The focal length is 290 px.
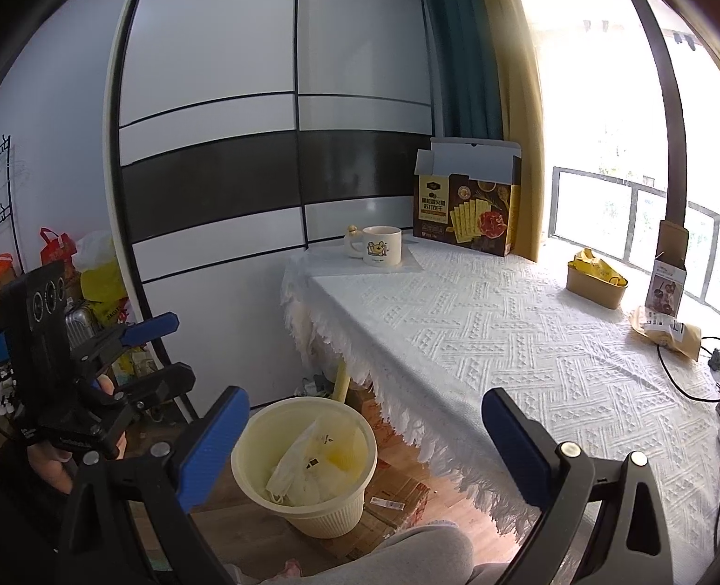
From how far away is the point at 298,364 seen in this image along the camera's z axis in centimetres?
106.4

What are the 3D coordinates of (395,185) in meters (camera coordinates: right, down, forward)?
(0.130, -0.395, 1.001)

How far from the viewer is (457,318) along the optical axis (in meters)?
0.463

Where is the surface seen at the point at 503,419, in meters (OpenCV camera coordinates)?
(0.053, 0.047, 0.089)

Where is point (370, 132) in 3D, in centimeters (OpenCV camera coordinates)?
(3.6, -55.3, 88.1)

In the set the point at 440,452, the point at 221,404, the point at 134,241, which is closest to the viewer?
the point at 221,404

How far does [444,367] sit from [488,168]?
0.657 metres

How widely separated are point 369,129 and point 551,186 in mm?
2052

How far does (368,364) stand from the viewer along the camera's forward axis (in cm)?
44.2

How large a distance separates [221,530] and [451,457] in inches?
35.83

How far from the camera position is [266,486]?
0.415 metres

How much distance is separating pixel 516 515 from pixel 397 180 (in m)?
1.032

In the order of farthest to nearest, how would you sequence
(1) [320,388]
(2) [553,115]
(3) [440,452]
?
(2) [553,115] → (1) [320,388] → (3) [440,452]

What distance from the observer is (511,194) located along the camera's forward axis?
685 millimetres

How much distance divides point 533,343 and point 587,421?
0.168 meters

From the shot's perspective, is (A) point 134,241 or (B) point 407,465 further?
(B) point 407,465

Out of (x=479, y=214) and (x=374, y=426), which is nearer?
(x=479, y=214)

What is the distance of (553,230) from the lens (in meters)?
2.123

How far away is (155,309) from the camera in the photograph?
74.8cm

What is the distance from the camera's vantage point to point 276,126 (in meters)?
0.730

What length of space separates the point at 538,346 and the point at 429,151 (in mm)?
775

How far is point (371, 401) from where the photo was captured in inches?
33.98

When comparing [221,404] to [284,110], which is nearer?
[221,404]
